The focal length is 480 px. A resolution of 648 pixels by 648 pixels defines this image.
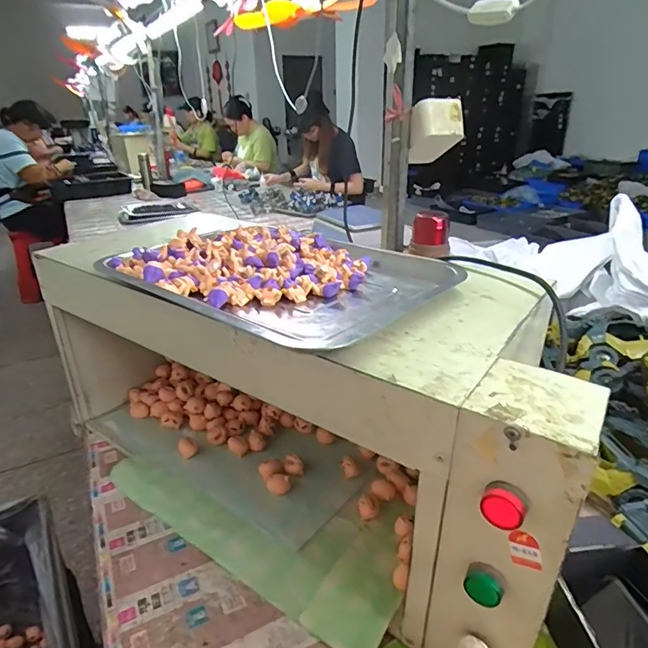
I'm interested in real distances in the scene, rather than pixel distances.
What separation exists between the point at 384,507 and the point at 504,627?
0.22 metres

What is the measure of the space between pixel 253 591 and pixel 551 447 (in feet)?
1.19

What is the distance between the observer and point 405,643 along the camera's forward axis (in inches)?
17.73

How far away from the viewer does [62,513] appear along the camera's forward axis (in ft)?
5.21

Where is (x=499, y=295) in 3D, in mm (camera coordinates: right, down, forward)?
(179, -29, 485)

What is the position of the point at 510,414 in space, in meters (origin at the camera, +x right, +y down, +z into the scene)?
(0.121, 0.059, 0.309)

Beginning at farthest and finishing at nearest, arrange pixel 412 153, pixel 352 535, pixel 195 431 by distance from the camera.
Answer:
pixel 412 153 > pixel 195 431 > pixel 352 535

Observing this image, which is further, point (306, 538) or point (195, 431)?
point (195, 431)

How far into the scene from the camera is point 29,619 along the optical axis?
95.9 centimetres

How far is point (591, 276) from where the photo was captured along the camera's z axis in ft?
2.85

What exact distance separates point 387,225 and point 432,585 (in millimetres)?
697

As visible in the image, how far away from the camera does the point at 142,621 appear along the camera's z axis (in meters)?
0.48

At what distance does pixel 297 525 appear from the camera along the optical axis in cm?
55.7

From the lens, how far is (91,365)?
0.70m

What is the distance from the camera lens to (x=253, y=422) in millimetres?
733

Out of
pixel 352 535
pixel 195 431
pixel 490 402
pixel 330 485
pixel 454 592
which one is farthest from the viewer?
pixel 195 431

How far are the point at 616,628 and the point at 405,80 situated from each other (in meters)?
0.89

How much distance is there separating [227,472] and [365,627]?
270mm

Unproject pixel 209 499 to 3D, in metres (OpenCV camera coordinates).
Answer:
(-0.144, 0.222, 0.602)

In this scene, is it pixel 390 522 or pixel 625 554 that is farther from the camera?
pixel 390 522

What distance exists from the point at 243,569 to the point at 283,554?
0.05 m

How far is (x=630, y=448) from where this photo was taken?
0.61m

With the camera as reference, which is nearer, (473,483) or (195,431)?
(473,483)
